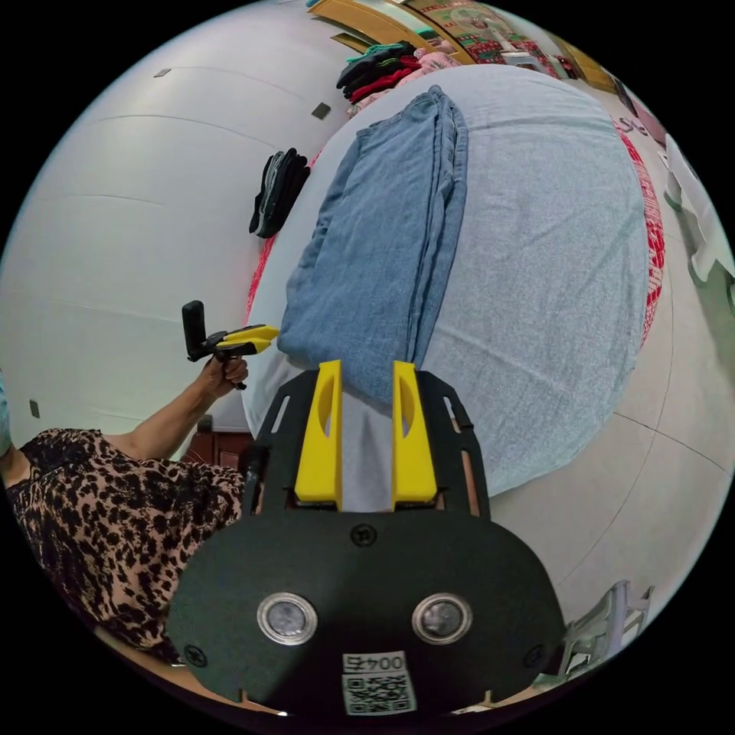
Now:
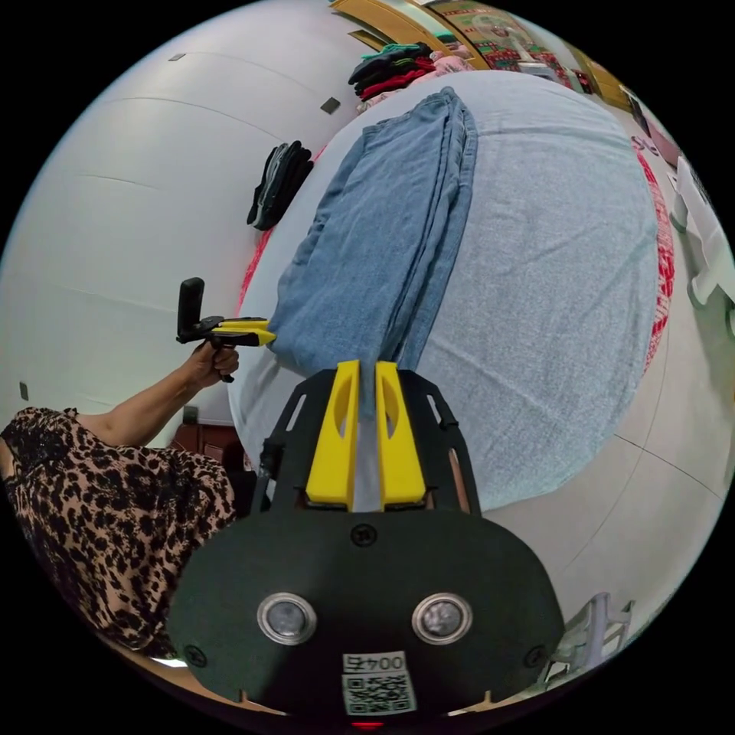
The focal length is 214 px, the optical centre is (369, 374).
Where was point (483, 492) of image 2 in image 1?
[498, 470]
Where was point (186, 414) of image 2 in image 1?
[200, 423]
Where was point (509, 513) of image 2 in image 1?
[525, 488]
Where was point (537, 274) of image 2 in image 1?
[533, 257]
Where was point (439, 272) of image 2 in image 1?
[441, 264]
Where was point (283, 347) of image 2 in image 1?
[296, 346]
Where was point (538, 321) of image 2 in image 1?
[537, 300]
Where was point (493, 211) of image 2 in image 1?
[487, 203]
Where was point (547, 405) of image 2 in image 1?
[552, 378]
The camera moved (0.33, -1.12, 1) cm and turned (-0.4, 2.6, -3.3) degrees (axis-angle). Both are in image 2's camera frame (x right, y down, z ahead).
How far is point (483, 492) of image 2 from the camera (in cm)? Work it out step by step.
Match in image 1: (498, 470)
Lens distortion: too large to triangulate
Estimated depth ≈ 13.0 cm
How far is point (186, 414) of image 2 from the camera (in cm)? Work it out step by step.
Match in image 1: (200, 423)
Lens distortion: too large to triangulate
Estimated depth ≈ 86.8 cm
